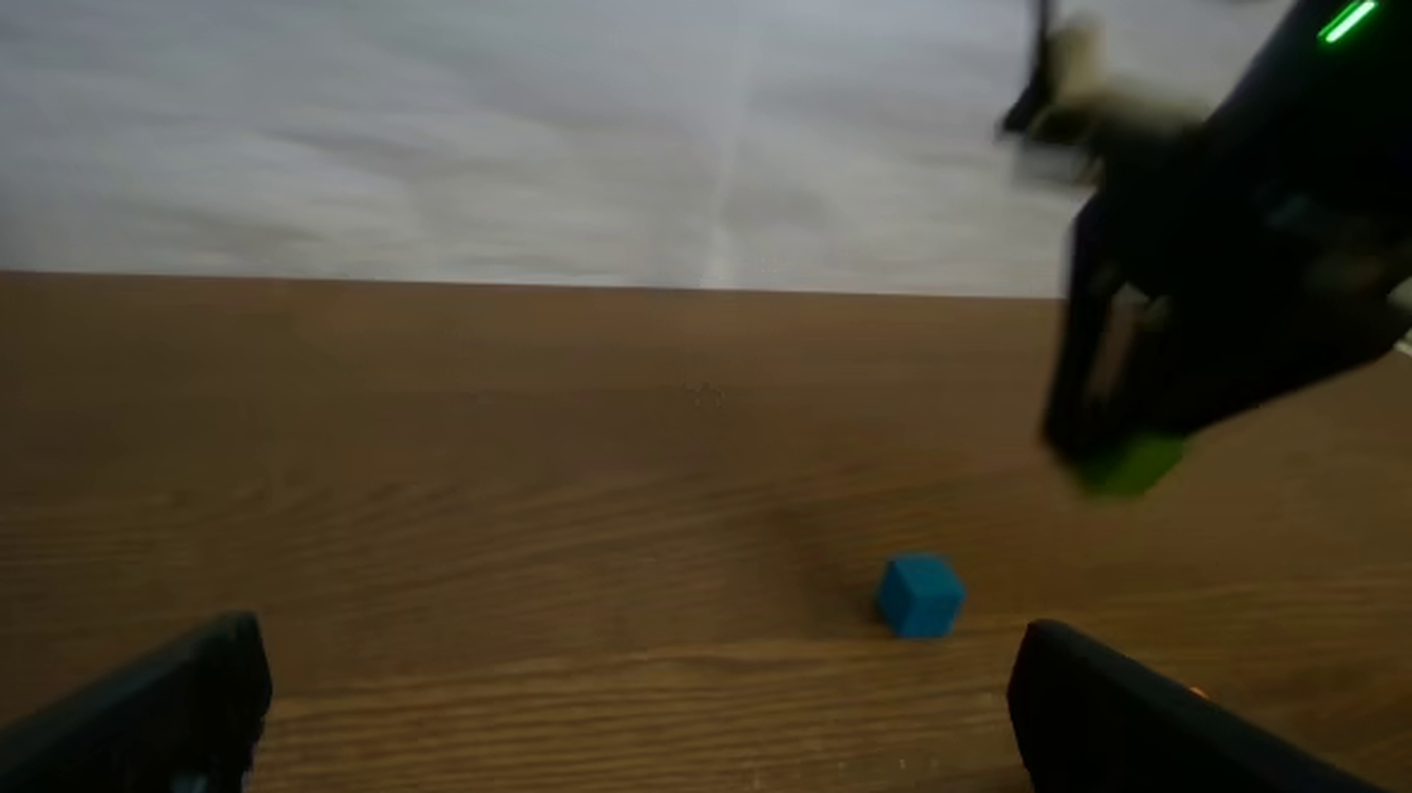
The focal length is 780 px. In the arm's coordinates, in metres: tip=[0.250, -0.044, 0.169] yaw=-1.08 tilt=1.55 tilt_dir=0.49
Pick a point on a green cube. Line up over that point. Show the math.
Green cube: at (1128, 462)
Where the gripper would land: below the image
Error right in the image ≈ 0.162 m
Error up in the image ≈ 0.153 m
Image right, in the arm's axes = (cos(yaw), sin(yaw)) = (cos(-1.08), sin(-1.08)) = (0.471, -0.882)
Image up, in the arm's axes = (-sin(yaw), cos(yaw)) = (0.882, 0.471)
Move = error right · image right + error up · image up = 0.162 · (0.471, -0.882) + 0.153 · (0.882, 0.471) = (0.211, -0.071) m
New position = tip + move = (0.250, -0.044) + (0.211, -0.071) = (0.461, -0.115) m
Distance to move = √(0.211² + (-0.071)²) = 0.223 m
Lined up before the move (within 0.02 m)? 0.223 ≥ 0.02, so no
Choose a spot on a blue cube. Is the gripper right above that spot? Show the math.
Blue cube: at (918, 595)
Where the gripper would land: below the image
Error right in the image ≈ 0.137 m
Error up in the image ≈ 0.199 m
Image right, in the arm's axes = (cos(yaw), sin(yaw)) = (cos(-1.08), sin(-1.08)) = (0.471, -0.882)
Image up, in the arm's axes = (-sin(yaw), cos(yaw)) = (0.882, 0.471)
Move = error right · image right + error up · image up = 0.137 · (0.471, -0.882) + 0.199 · (0.882, 0.471) = (0.240, -0.027) m
New position = tip + move = (0.250, -0.044) + (0.240, -0.027) = (0.490, -0.071) m
Distance to move = √(0.240² + (-0.027)²) = 0.242 m
Lined up (within 0.02 m)? 0.242 ≥ 0.02, so no
